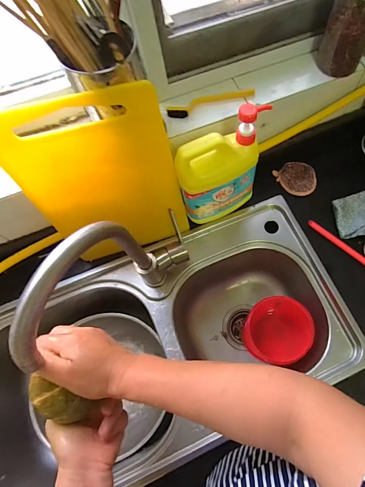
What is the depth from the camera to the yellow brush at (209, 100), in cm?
54.4
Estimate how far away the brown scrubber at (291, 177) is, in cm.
70.0
